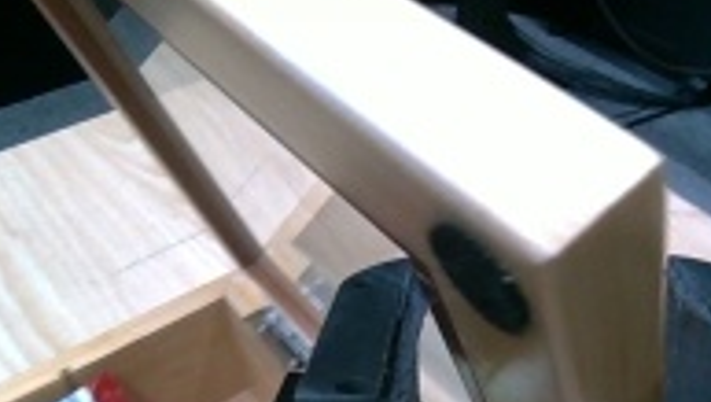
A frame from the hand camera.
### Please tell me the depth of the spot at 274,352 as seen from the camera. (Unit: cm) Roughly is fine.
33 cm

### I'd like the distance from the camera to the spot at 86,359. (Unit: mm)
327 mm

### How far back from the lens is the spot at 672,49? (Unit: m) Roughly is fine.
1.63 m

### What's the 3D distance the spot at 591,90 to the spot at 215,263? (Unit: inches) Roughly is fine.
55 in

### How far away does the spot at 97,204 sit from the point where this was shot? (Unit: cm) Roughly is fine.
52 cm

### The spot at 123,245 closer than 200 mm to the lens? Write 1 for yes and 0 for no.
0

